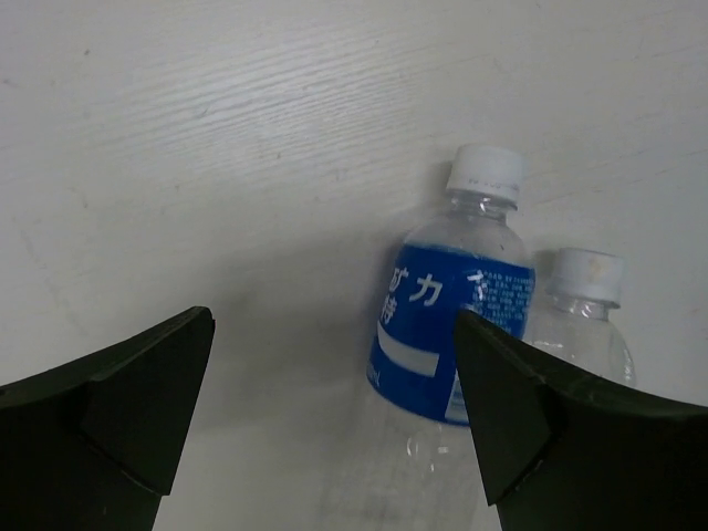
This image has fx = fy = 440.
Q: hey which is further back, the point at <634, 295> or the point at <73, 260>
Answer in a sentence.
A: The point at <634, 295> is the farther one.
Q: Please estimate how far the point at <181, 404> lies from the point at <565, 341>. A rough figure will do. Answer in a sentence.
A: I'd say 20 cm.
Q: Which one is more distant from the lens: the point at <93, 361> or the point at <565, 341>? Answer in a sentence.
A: The point at <565, 341> is further away.
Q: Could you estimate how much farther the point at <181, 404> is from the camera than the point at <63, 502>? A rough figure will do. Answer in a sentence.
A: It's 5 cm farther away.
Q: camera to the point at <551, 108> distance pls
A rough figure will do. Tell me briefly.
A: Somewhere near 22 cm.
